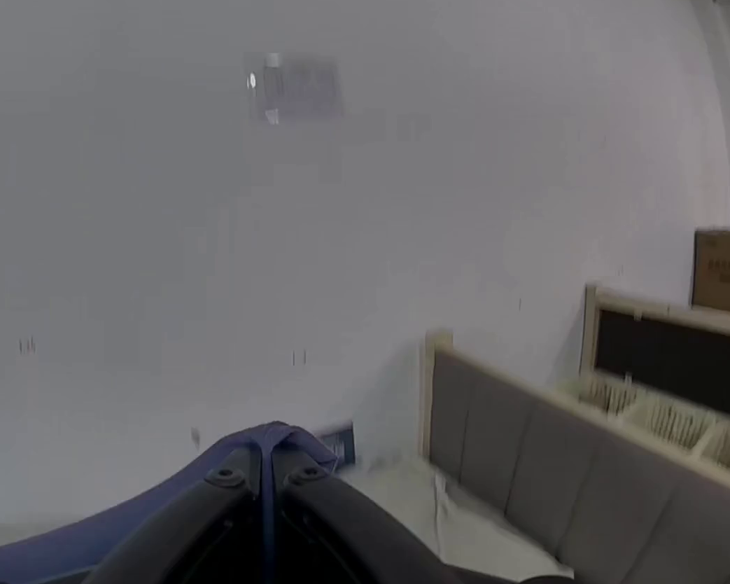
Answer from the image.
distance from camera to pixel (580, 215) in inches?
About 54.8 inches.

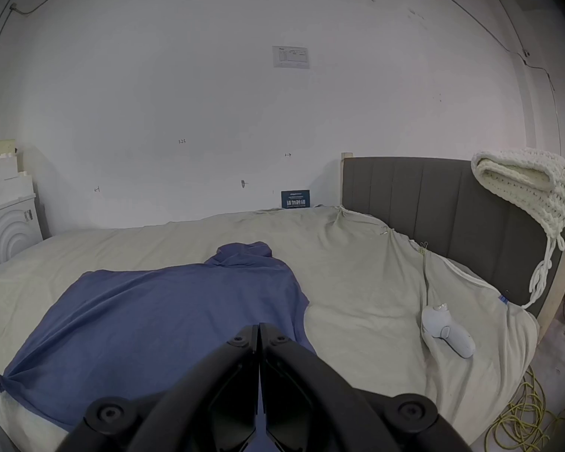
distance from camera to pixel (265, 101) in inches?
About 43.3 inches.

